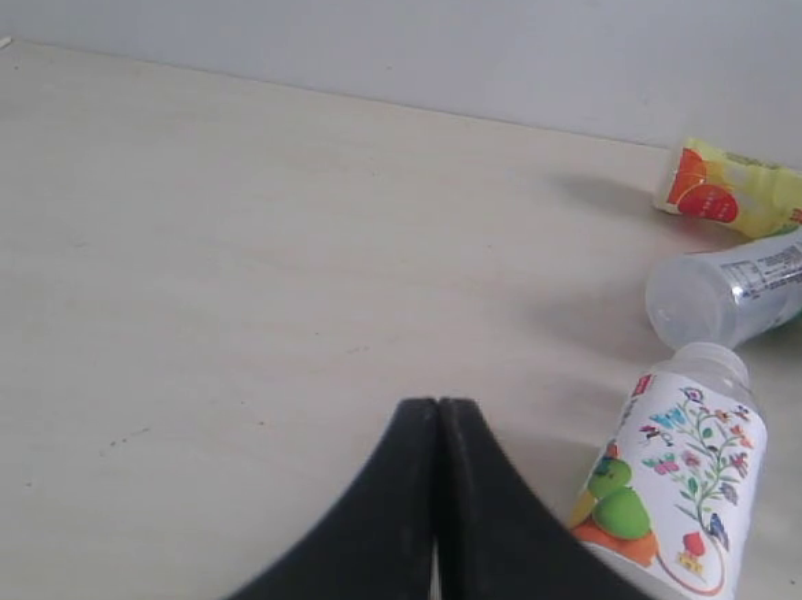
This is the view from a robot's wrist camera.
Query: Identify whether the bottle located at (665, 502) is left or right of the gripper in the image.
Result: Right.
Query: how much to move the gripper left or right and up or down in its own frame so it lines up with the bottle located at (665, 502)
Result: 8.3 cm right, 9.6 cm down.
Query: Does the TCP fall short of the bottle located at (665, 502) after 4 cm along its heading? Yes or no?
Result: Yes.
